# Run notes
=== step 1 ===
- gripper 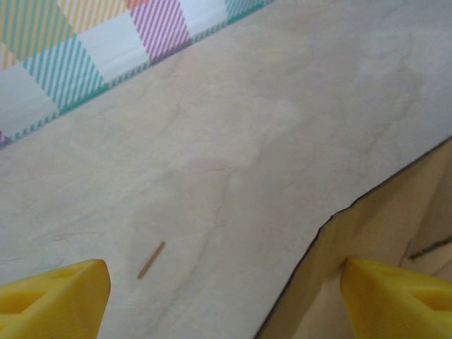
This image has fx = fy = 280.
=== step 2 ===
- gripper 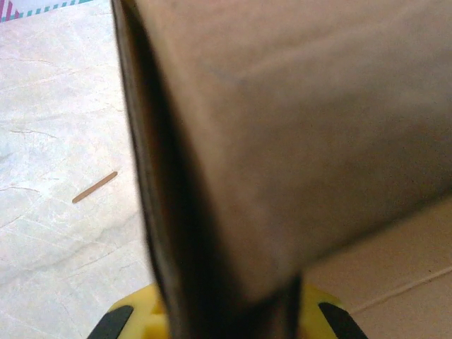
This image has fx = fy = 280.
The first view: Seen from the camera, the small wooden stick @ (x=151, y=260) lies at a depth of 26.3 centimetres.
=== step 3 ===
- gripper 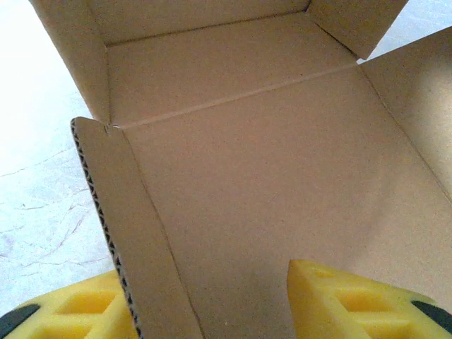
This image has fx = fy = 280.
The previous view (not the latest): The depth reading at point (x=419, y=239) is 16.6 centimetres.
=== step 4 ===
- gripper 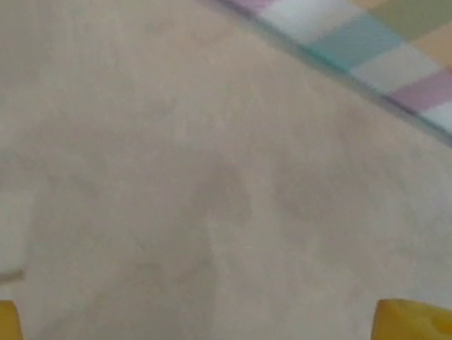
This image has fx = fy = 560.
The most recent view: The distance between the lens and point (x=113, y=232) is 42.3 centimetres.
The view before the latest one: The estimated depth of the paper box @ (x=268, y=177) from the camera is 14.8 centimetres.
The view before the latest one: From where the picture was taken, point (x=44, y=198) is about 14.6 centimetres away.
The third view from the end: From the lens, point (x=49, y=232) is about 20.3 centimetres away.
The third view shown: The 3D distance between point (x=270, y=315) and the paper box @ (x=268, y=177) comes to 6.7 centimetres.
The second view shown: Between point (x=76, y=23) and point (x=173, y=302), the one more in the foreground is point (x=173, y=302).
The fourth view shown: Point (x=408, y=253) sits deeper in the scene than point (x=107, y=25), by 24.9 centimetres.
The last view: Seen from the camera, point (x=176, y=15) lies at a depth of 52.7 centimetres.
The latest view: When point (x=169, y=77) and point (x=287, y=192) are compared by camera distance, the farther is point (x=287, y=192).
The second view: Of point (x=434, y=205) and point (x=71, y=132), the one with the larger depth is point (x=71, y=132).
